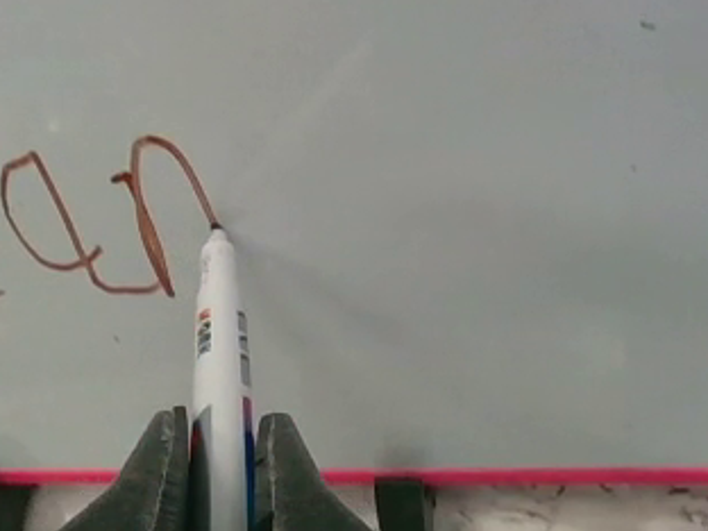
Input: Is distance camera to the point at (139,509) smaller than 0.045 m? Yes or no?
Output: no
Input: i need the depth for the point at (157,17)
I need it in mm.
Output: 180 mm
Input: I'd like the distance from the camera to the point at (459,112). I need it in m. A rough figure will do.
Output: 0.18 m
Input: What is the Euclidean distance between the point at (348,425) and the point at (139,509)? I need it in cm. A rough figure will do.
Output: 14 cm
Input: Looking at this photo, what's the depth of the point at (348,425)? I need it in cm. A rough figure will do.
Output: 24 cm
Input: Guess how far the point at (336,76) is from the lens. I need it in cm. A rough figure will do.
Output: 18 cm
